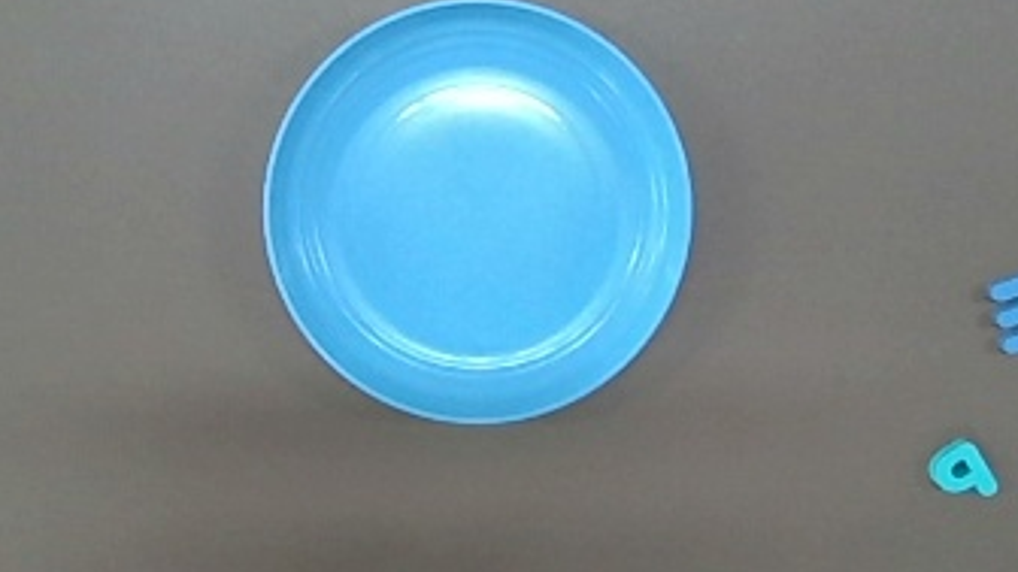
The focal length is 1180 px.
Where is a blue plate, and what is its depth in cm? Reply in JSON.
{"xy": [480, 192], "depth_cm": 56.0}
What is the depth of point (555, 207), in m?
0.56
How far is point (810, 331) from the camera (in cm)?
57.8
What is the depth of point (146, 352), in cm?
57.7
